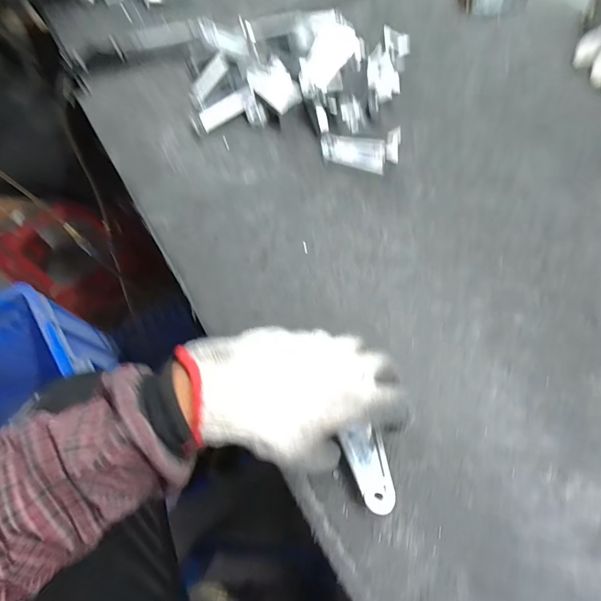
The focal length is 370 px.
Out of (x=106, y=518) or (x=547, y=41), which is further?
(x=547, y=41)

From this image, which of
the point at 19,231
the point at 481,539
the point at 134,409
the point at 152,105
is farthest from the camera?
the point at 19,231

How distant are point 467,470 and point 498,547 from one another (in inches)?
2.35

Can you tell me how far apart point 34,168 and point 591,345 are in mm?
951

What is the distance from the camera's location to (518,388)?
0.355m

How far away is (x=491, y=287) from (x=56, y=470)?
0.414m

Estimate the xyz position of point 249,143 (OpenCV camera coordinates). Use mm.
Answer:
(-68, -211, 490)

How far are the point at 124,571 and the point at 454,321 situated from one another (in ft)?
1.332

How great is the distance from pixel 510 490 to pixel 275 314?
26.6 centimetres

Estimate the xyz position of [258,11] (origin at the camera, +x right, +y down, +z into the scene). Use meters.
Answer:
(-0.075, -0.508, 0.641)

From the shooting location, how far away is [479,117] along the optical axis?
0.510 m

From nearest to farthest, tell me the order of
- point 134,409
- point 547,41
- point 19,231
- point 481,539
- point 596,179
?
point 134,409 → point 481,539 → point 596,179 → point 547,41 → point 19,231

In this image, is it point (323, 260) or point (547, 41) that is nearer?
point (323, 260)

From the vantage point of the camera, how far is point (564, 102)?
1.735 feet

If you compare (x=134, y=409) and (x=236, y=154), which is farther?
(x=236, y=154)

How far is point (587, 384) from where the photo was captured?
35.7 cm

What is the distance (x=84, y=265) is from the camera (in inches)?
40.09

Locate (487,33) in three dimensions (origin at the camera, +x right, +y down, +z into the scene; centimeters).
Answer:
(30.0, -42.7, 58.5)

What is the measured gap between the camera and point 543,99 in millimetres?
531

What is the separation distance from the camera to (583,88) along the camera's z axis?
539 millimetres

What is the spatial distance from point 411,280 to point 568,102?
39.6 centimetres

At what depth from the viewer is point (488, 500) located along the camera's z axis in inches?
12.46

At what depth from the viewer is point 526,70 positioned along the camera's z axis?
549 millimetres
